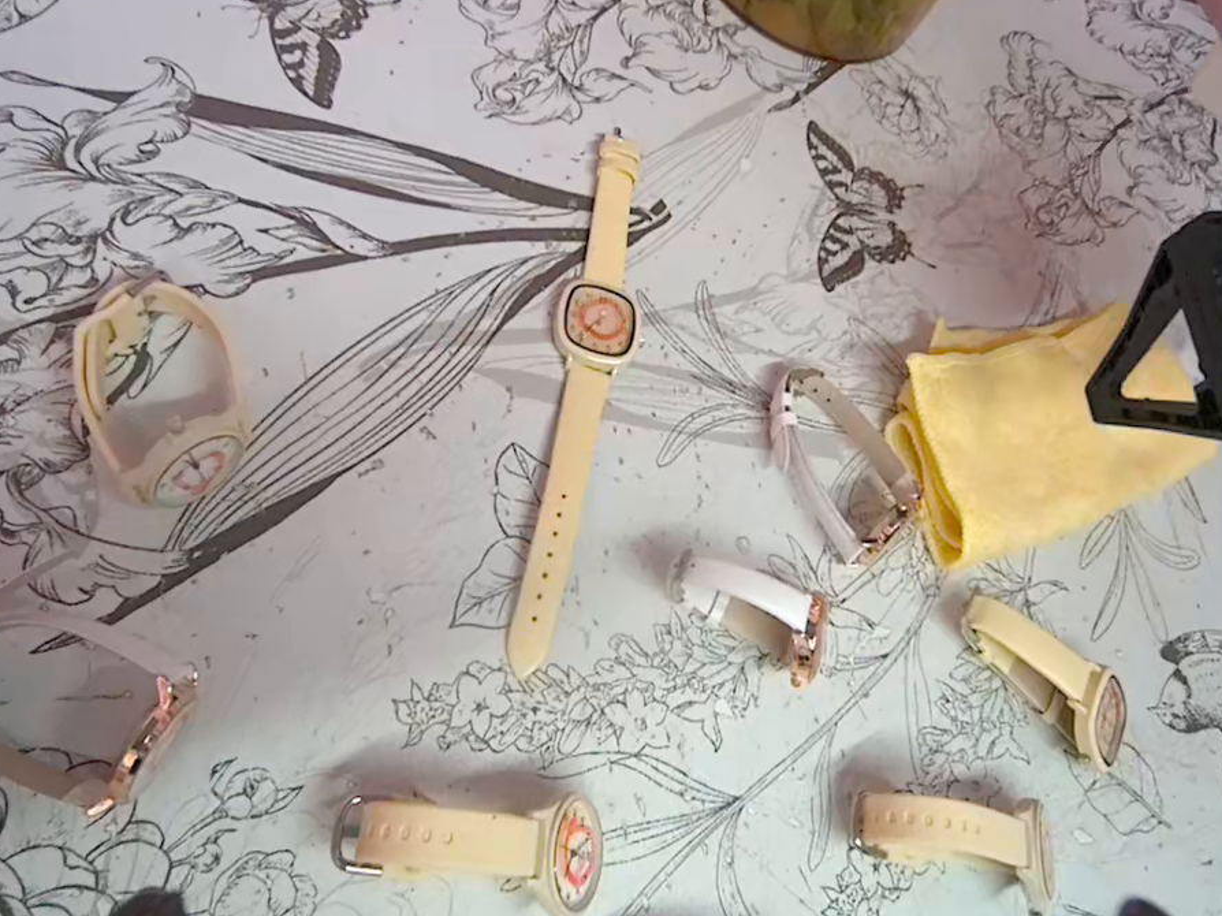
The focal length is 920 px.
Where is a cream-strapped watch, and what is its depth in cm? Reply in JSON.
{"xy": [595, 312], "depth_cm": 36.1}
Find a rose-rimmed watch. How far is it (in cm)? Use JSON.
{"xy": [749, 602], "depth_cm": 30.5}
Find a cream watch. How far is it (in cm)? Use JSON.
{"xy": [913, 830], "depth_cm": 29.4}
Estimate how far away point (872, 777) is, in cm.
33.1
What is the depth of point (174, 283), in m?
0.301
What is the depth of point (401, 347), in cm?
33.6
